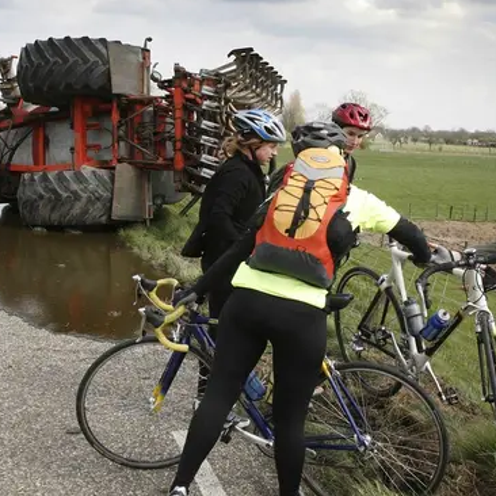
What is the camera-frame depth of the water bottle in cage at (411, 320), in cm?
444.1
